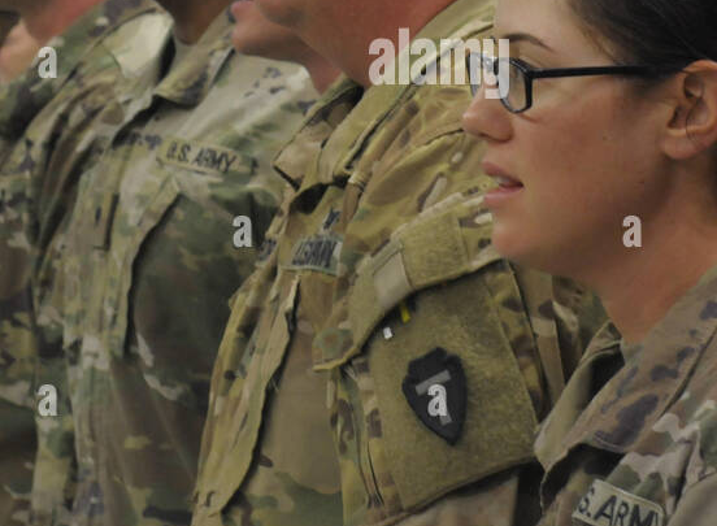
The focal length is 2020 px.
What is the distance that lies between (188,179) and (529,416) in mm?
946

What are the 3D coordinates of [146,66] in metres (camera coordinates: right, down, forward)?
(-0.35, -0.32, 3.30)

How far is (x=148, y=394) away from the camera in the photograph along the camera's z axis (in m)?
2.80

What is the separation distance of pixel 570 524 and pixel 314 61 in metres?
1.07

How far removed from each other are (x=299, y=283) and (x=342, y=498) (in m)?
0.24

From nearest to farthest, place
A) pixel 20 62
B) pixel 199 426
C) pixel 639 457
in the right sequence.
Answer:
1. pixel 639 457
2. pixel 199 426
3. pixel 20 62

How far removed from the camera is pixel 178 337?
109 inches

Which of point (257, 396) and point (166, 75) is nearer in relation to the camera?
point (257, 396)

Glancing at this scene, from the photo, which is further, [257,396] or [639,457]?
[257,396]

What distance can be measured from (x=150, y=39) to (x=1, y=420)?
0.70 meters

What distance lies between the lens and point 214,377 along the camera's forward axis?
2469 millimetres

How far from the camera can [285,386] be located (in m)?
2.28

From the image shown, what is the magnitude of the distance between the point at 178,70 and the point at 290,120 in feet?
0.88

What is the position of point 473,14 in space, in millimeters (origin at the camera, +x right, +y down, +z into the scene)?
(130, -281, 2276)

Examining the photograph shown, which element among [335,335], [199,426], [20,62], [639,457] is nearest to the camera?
[639,457]

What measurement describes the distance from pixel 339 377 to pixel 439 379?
157 mm

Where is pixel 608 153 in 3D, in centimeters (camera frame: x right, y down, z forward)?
(23, -10, 186)

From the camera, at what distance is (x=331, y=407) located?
212 cm

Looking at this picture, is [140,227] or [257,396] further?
[140,227]

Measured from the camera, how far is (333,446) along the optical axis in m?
2.25

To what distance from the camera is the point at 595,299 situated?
210cm

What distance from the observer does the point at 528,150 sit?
6.14 ft

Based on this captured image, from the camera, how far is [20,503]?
3.46m
